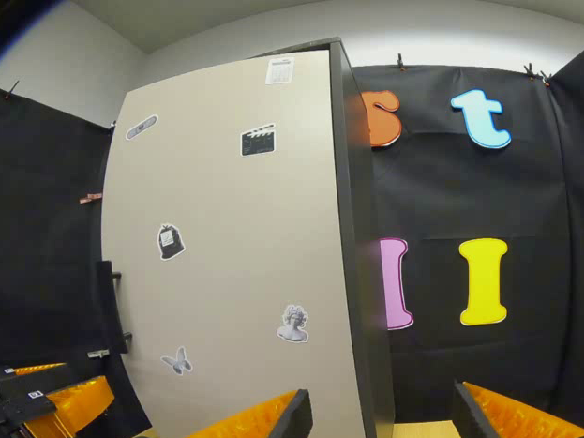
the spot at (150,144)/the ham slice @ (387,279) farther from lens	No ham slice in view
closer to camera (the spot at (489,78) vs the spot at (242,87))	The spot at (242,87)
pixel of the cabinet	(359,266)
